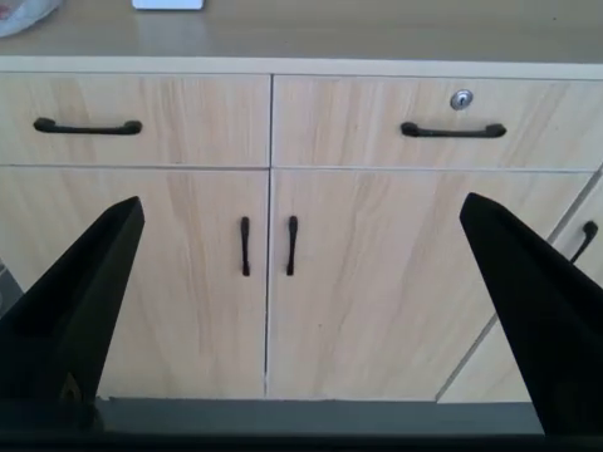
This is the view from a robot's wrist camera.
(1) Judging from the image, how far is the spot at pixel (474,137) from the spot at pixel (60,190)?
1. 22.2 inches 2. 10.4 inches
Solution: 1
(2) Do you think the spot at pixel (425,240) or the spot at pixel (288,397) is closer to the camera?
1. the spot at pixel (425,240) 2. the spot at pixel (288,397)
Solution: 1
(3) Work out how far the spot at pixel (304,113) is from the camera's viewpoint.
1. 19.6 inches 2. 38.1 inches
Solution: 1
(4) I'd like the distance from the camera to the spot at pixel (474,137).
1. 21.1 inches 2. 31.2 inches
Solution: 1
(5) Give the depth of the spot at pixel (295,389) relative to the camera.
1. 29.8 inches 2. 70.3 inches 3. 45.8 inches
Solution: 3
